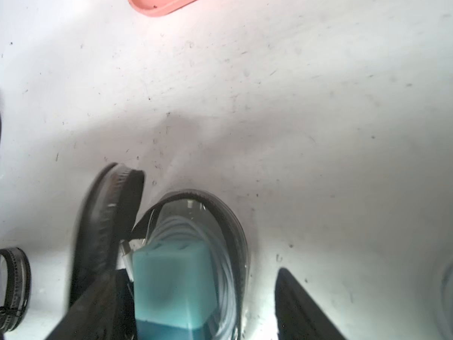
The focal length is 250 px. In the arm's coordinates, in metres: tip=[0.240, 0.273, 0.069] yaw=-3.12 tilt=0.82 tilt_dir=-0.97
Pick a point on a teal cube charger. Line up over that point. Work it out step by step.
Teal cube charger: pixel (172, 289)
Spot straight below the gripper: (243, 253)
Gap right in the image: about -0.028 m
Gap up in the image: about -0.014 m
Image right, in the arm's axes = (cos(yaw), sin(yaw)) = (cos(-3.12), sin(-3.12)) = (-1.000, -0.022)
Image up, in the arm's axes = (-sin(yaw), cos(yaw)) = (0.022, -1.000)
Move = gap right * image right + gap up * image up = -0.028 * (-1.000, -0.022) + (-0.014) * (0.022, -1.000) = (0.028, 0.015) m
New position = tip + move = (0.240, 0.273) + (0.028, 0.015) = (0.268, 0.288) m
Distance to move = sqrt(0.028^2 + 0.015^2) = 0.032 m
Lined up already (within 0.02 m)? 0.032 >= 0.02, so no
